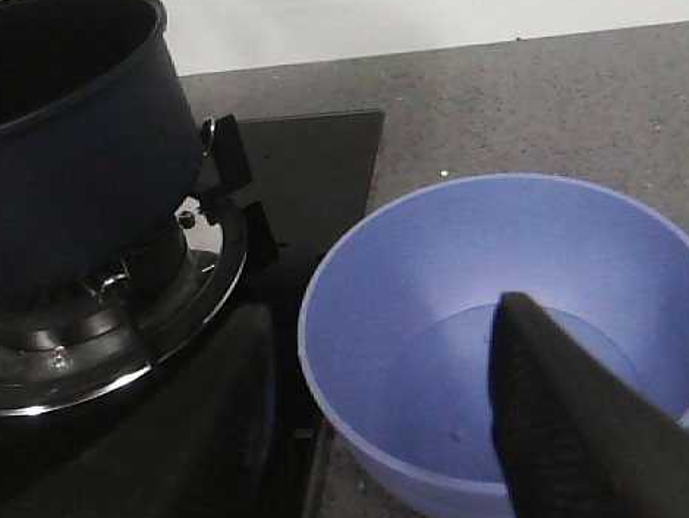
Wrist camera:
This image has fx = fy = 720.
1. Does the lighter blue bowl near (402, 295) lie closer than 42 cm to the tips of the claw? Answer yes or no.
Yes.
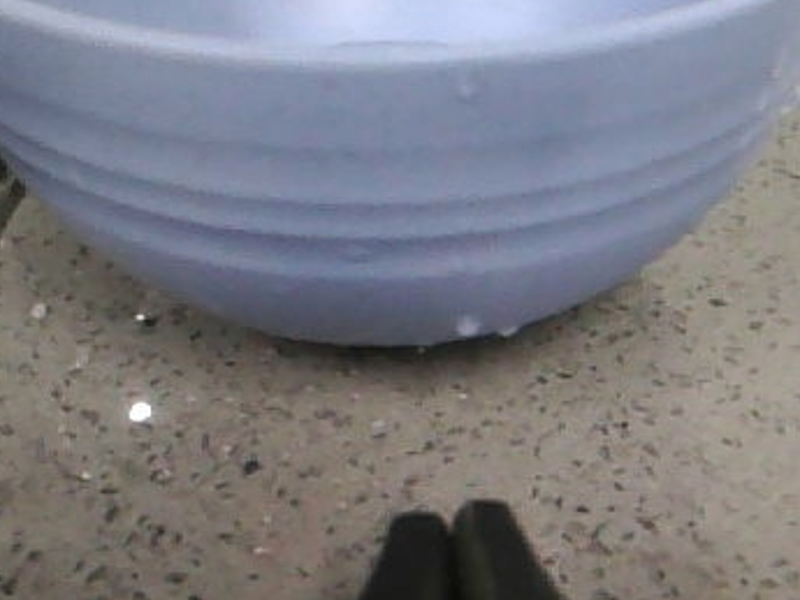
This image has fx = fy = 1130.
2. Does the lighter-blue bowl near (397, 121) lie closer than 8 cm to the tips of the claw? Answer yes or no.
Yes.
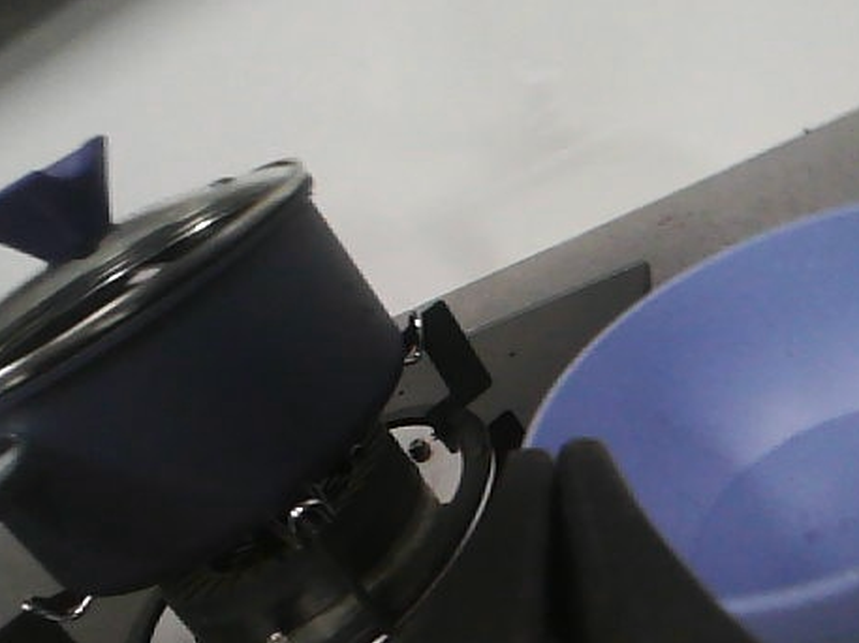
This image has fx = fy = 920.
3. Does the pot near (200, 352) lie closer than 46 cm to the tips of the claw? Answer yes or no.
Yes.
